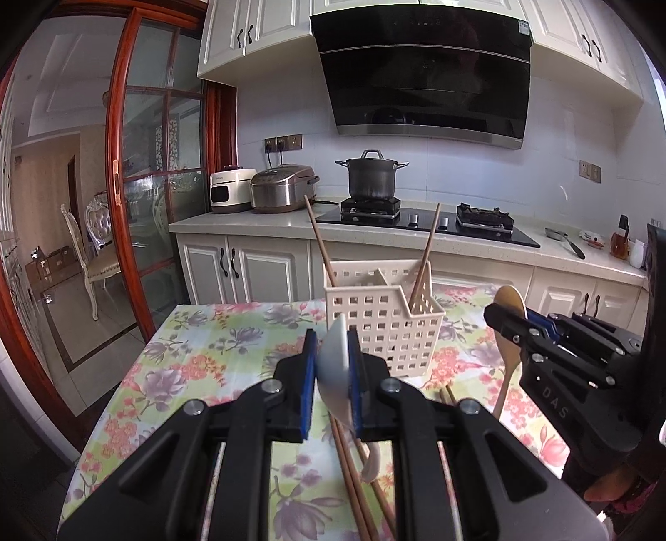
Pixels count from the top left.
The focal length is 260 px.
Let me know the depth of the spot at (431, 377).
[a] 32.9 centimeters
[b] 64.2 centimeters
a
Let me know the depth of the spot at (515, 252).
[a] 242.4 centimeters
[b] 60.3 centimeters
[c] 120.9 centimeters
b
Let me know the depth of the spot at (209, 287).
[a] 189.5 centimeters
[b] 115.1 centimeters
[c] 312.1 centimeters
b
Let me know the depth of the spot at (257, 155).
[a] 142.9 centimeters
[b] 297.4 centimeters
a
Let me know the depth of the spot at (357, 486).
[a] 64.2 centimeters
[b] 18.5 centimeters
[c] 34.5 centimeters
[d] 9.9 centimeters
b
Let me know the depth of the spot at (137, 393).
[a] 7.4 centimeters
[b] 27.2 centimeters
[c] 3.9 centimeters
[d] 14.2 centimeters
b
